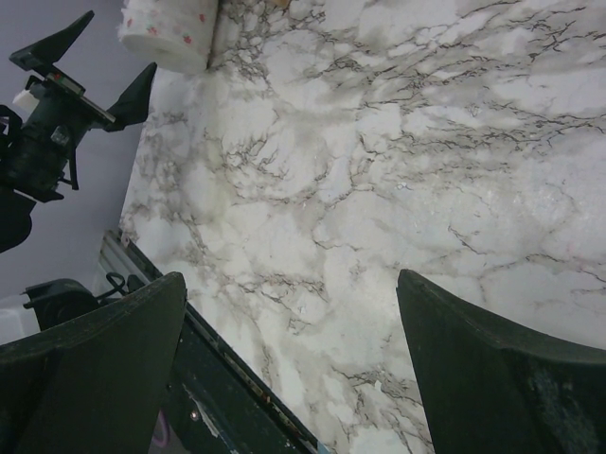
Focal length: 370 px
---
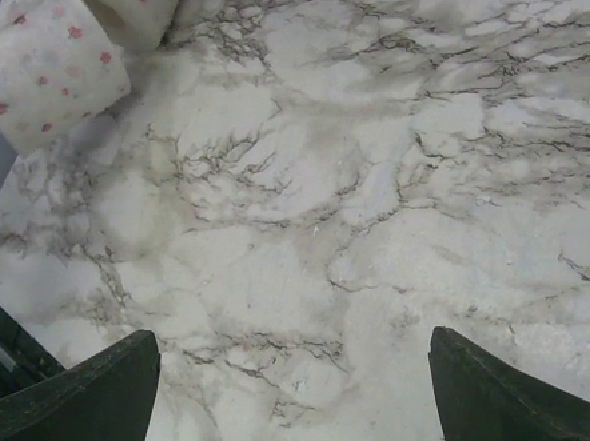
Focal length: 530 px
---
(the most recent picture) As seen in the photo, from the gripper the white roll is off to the left.
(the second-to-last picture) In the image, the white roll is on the left.
